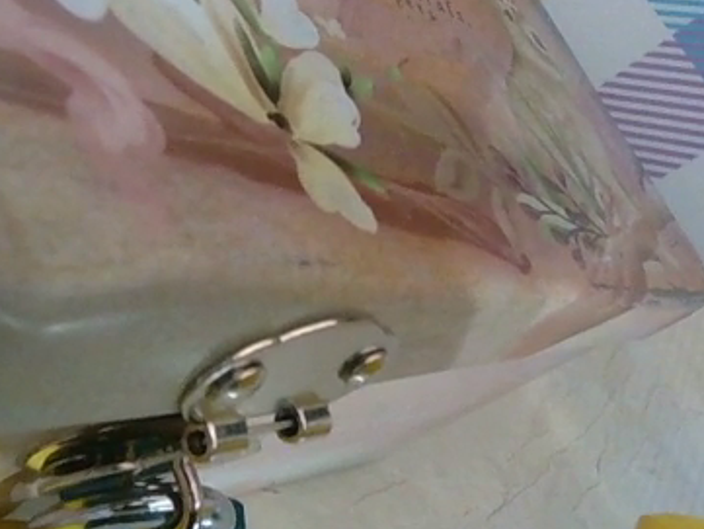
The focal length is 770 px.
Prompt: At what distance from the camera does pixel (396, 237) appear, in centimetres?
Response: 7 centimetres

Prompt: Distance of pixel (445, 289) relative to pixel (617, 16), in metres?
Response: 0.60 metres

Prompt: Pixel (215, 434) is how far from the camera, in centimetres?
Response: 7 centimetres

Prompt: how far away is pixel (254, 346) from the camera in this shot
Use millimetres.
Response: 60 millimetres

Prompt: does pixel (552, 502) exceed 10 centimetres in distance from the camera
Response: Yes

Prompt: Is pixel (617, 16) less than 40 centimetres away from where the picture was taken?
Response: No

